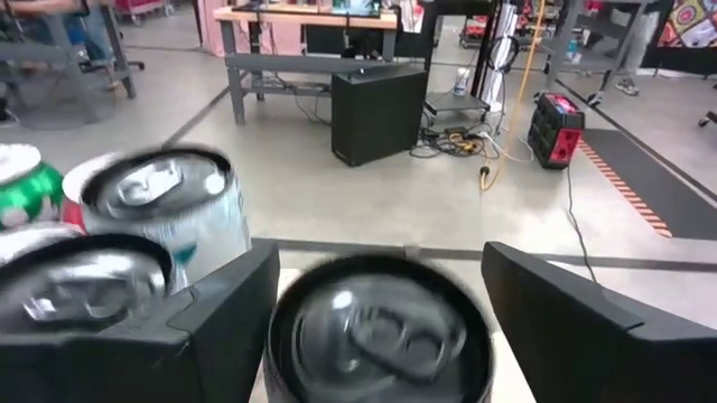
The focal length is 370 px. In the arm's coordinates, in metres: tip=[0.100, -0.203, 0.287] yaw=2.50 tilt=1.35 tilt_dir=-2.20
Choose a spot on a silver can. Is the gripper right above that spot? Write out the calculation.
Silver can: pixel (163, 196)
Spot straight below the gripper: (391, 259)
Offset right in the picture ~ -0.084 m
Offset up in the picture ~ 0.032 m
Picture right, in the arm's axes = (cos(yaw), sin(yaw)) = (cos(2.50), sin(2.50)) = (-0.801, 0.598)
Picture up, in the arm's axes = (-sin(yaw), cos(yaw)) = (-0.598, -0.801)
Move = offset right * picture right + offset up * picture up = -0.084 * (-0.801, 0.598) + 0.032 * (-0.598, -0.801) = (0.048, -0.076) m
New position = tip + move = (0.100, -0.203) + (0.048, -0.076) = (0.148, -0.279) m
Distance to move = sqrt(0.048**2 + (-0.076)**2) = 0.090 m
Lined up (within 0.02 m)? 0.090 >= 0.02, so no
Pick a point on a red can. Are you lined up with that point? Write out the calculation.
Red can: pixel (71, 213)
Spot straight below the gripper: (391, 259)
Offset right in the picture ~ -0.160 m
Offset up in the picture ~ 0.070 m
Picture right, in the arm's axes = (cos(yaw), sin(yaw)) = (cos(2.50), sin(2.50)) = (-0.801, 0.598)
Picture up, in the arm's axes = (-sin(yaw), cos(yaw)) = (-0.598, -0.801)
Move = offset right * picture right + offset up * picture up = -0.160 * (-0.801, 0.598) + 0.070 * (-0.598, -0.801) = (0.086, -0.152) m
New position = tip + move = (0.100, -0.203) + (0.086, -0.152) = (0.186, -0.355) m
Distance to move = sqrt(0.086**2 + (-0.152)**2) = 0.175 m
Lined up (within 0.02 m)? 0.175 >= 0.02, so no
